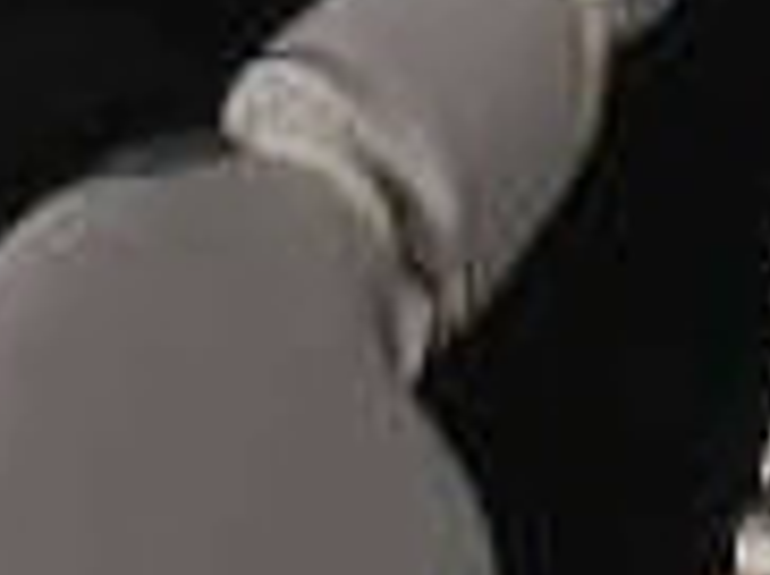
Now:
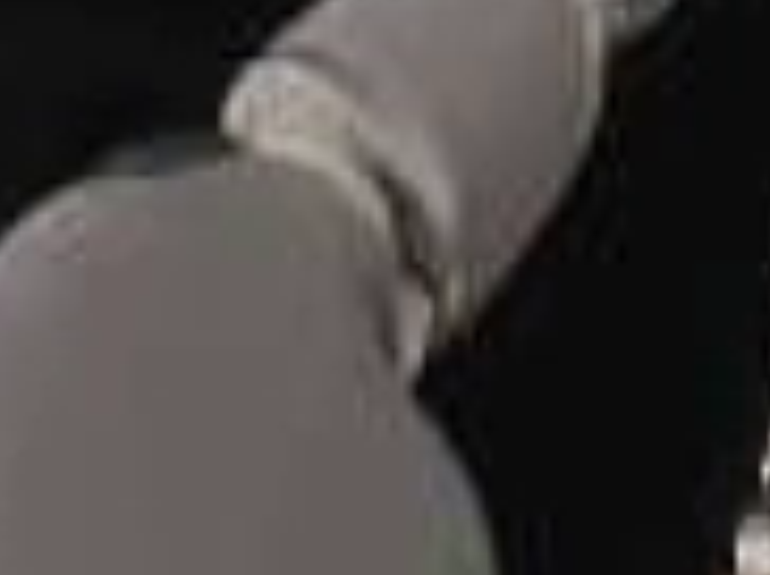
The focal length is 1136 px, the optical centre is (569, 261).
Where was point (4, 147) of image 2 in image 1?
[5, 149]
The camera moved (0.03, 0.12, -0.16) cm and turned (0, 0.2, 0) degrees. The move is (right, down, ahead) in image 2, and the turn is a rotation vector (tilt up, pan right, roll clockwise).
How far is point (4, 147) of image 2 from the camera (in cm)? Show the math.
In image 1: (5, 149)
Lens distortion: too large to triangulate
Estimated depth ~ 96.9 cm
